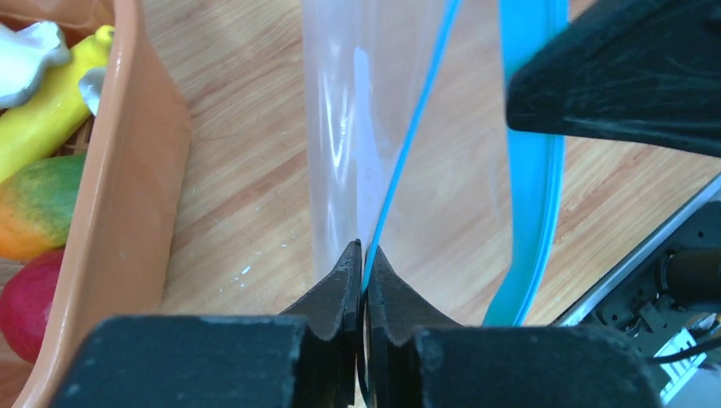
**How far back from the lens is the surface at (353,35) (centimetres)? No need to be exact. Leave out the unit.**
36

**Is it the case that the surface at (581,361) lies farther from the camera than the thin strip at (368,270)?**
no

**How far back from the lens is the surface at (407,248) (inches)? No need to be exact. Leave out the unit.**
14

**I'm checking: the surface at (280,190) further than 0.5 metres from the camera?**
no

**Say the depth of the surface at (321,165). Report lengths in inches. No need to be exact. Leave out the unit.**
13

